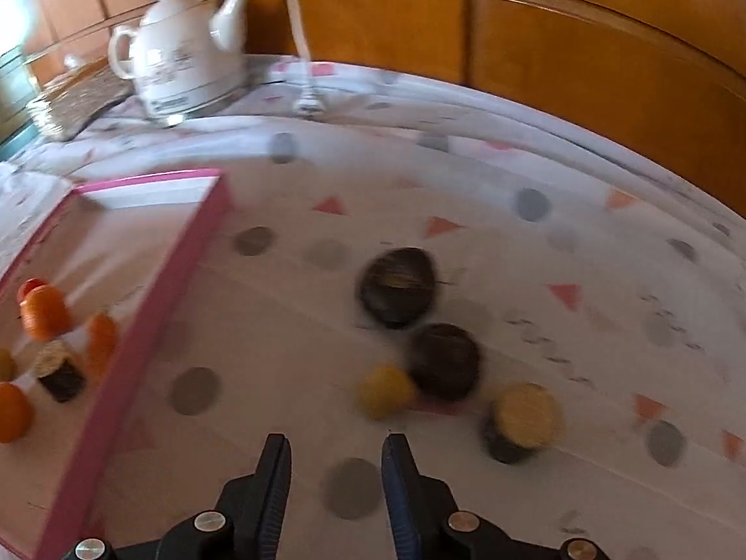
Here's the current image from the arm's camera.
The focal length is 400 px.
Which side, left or right, should the arm veer to deliberately nudge the pink tray at 121,246? left
The pink tray at 121,246 would fall on which page of a book spread, left or right, if the image is printed mirrored? right
With y measured downward from the top of the image, whose center has the higher y number, the yellow fruit at 385,390 or the dark round fruit at 396,285? the yellow fruit
